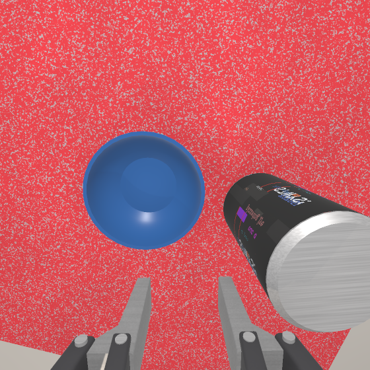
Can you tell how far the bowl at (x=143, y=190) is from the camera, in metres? 0.226 metres
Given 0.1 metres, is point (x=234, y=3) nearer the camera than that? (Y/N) N
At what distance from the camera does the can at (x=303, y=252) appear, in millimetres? 114 millimetres
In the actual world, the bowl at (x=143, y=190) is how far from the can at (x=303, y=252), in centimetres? 14.8 centimetres
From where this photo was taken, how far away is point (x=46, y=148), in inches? 8.6 inches
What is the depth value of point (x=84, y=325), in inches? 10.1 inches
